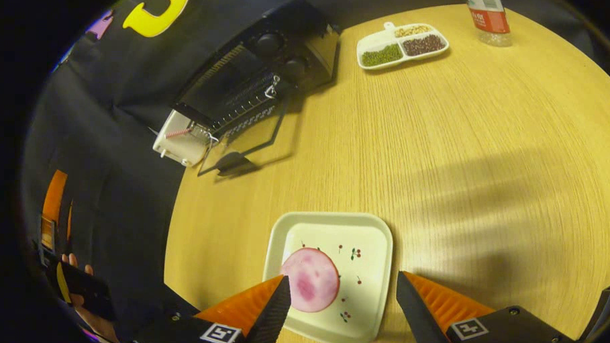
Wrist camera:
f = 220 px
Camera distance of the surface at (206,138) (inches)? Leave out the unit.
21.1
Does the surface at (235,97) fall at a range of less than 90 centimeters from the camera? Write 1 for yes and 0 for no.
1
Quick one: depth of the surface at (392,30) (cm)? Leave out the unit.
29.9
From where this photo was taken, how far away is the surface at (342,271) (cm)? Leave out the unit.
18.4
